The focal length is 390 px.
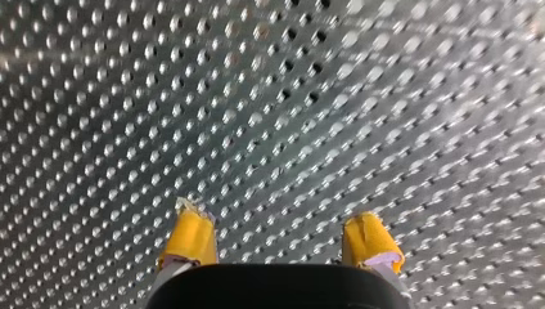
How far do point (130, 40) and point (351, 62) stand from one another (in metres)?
0.152

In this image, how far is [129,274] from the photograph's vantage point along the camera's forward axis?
0.345m

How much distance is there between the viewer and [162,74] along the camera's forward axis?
0.274 metres

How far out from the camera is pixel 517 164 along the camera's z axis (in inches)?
9.93

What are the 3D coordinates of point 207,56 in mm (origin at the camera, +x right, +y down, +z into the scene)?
(-45, -74, 264)

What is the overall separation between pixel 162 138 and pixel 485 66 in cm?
22.3

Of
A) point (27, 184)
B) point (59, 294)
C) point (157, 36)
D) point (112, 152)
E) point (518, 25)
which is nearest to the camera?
point (518, 25)

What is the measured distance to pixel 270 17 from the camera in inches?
9.76

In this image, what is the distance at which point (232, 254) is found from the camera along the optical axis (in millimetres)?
317

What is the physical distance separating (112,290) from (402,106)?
0.296 metres

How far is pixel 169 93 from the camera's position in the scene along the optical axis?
0.280 m

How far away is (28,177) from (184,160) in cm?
14.2

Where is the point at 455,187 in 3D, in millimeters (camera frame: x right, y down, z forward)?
(124, 15, 266)

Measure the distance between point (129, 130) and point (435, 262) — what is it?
9.77 inches

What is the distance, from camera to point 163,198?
1.017 feet

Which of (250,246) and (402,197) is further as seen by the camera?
(250,246)

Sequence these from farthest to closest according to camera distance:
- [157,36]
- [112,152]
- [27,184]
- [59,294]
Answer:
[59,294] → [27,184] → [112,152] → [157,36]

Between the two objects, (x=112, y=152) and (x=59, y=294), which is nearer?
(x=112, y=152)

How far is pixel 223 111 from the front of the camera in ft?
0.903

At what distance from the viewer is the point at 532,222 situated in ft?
0.864

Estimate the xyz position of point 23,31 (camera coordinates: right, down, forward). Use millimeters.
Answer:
(-183, -97, 282)

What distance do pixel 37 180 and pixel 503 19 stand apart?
1.183 feet

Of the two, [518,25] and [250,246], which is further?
[250,246]
